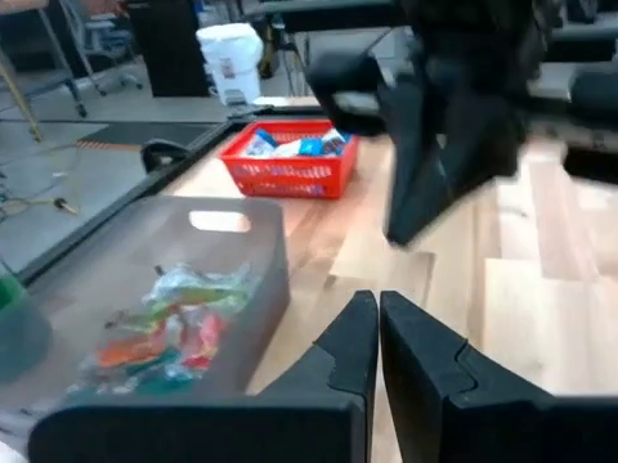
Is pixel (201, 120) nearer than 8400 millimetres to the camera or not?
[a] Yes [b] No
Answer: a
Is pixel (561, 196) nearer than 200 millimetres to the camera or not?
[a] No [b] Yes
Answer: a
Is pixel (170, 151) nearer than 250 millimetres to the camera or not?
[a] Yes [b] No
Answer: b
